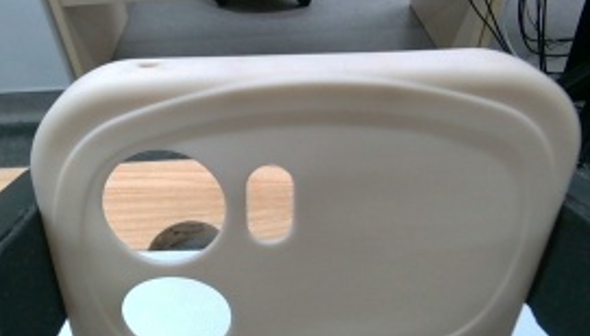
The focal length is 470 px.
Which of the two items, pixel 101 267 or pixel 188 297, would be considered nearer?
pixel 101 267

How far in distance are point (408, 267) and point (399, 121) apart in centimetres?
2.6

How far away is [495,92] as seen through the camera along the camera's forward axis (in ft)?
0.225

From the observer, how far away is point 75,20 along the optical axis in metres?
1.310

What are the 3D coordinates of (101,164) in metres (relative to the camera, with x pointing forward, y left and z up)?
(0.068, 0.029, 0.000)

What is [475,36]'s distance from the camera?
1414 millimetres

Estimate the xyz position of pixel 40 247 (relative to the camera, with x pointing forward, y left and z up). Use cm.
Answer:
(7.2, 4.1, -1.3)

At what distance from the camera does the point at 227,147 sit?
68 mm

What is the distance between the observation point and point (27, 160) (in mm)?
1304

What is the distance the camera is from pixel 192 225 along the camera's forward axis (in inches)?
11.93

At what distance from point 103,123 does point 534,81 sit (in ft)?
0.201

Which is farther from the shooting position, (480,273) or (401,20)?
(401,20)

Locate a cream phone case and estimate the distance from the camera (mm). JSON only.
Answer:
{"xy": [301, 214], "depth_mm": 75}

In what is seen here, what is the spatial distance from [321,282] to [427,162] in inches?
1.04

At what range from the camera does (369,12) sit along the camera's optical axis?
73.68 inches

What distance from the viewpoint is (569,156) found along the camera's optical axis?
7.6cm

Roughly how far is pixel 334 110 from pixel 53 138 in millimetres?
41

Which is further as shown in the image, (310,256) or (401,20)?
(401,20)
